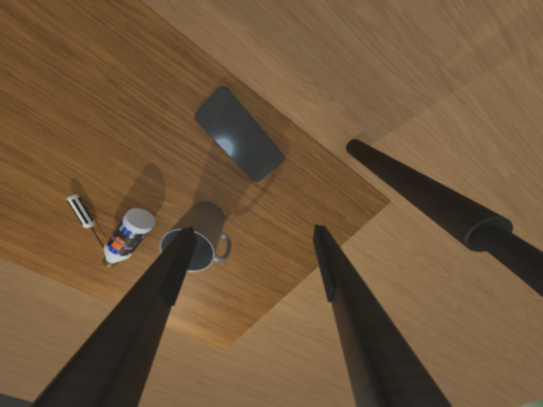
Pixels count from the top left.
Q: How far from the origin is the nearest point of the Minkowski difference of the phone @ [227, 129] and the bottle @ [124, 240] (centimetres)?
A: 22.0
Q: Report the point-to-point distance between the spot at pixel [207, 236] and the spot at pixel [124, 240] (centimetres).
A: 20.5
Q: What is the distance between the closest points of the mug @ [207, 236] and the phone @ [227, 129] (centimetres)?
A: 9.6
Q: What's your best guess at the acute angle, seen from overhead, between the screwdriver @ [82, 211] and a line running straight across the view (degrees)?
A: 83
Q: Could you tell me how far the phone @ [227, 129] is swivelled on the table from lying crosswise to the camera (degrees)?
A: 49
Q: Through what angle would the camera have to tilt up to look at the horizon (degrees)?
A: 63
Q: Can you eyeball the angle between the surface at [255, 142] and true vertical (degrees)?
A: 90
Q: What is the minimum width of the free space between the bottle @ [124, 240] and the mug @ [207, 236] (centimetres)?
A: 6.5
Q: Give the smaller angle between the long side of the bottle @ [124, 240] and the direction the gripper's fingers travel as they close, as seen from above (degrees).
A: 47
